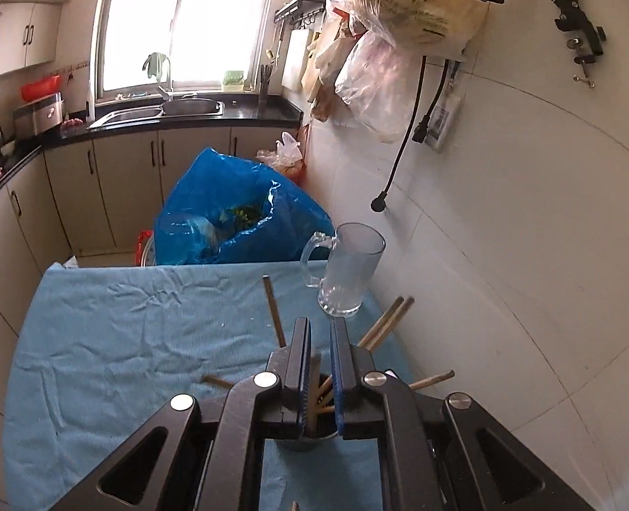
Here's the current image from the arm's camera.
Input: Is a blue bag in the frame? (yes/no)
Output: yes
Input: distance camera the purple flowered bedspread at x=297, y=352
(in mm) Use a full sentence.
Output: No purple flowered bedspread in view, so I can't say.
Input: Can you estimate how far the point at x=520, y=197 is from the white wall at x=523, y=269? (in mm) Use a full sentence.
Output: The estimated distance from the point at x=520, y=197 to the white wall at x=523, y=269 is 108 millimetres.
